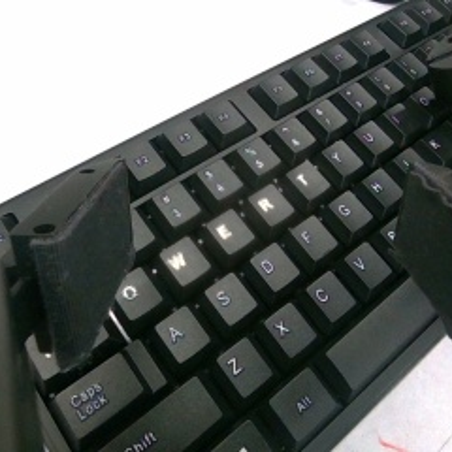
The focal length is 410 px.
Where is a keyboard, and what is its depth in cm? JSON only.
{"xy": [272, 324], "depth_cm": 13.2}
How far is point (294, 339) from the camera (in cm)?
13.1
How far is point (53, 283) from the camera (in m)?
0.073
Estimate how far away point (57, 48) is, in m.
0.203
